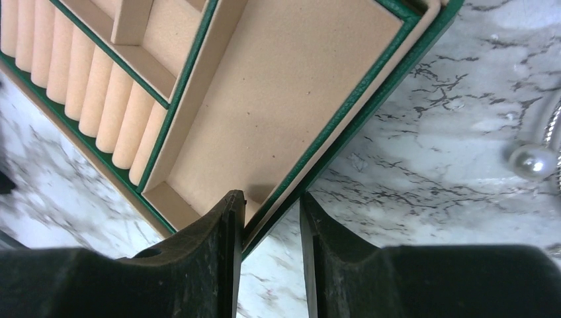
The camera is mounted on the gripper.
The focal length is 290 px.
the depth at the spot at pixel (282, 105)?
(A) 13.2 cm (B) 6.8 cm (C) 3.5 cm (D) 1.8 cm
(A)
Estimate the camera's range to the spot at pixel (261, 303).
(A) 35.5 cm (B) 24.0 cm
(B)
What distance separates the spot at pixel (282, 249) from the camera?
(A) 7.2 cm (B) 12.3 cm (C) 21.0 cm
(C)
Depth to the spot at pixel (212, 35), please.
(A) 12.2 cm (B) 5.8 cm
(A)
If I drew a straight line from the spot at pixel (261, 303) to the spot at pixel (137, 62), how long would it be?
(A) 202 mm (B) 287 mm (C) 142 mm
(A)
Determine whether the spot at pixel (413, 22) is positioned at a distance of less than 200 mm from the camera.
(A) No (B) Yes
(B)
